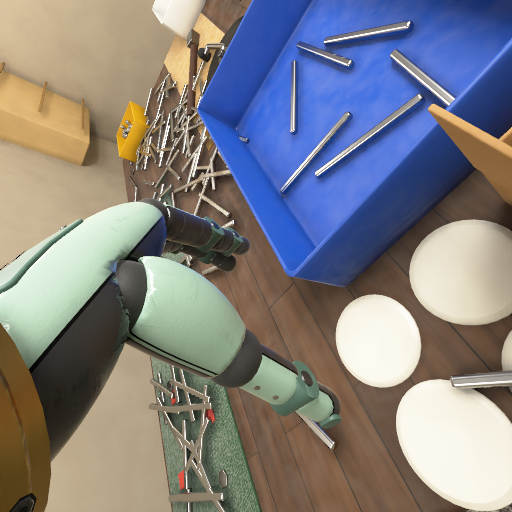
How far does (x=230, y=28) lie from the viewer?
1.056 meters

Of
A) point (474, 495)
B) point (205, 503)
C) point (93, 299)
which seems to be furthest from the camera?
point (205, 503)

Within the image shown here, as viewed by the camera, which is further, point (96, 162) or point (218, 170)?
point (96, 162)

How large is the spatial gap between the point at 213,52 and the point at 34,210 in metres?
1.134

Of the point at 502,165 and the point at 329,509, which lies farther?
the point at 329,509

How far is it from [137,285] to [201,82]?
49.95 inches

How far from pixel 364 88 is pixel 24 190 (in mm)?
1698

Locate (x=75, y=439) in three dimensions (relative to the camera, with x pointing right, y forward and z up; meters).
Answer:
(-0.566, 0.954, -0.576)

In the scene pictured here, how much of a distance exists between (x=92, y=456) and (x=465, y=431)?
104.6 centimetres

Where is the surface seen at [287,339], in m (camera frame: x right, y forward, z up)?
(0.063, 0.613, -0.168)

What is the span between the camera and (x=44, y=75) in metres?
1.990

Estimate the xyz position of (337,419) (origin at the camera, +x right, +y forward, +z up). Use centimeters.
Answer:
(3.0, 11.3, -6.1)

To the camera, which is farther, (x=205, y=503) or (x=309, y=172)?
(x=205, y=503)

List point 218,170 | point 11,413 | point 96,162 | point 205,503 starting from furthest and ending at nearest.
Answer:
point 96,162
point 218,170
point 205,503
point 11,413

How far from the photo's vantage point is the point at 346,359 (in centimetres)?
49.9

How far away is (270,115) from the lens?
0.784m

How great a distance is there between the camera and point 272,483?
0.574 m

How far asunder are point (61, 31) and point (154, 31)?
555mm

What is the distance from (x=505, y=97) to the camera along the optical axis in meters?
0.332

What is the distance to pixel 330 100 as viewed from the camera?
63.2 cm

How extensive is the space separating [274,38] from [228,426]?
944 mm

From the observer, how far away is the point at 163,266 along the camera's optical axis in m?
0.079

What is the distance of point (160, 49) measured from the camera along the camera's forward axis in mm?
2108
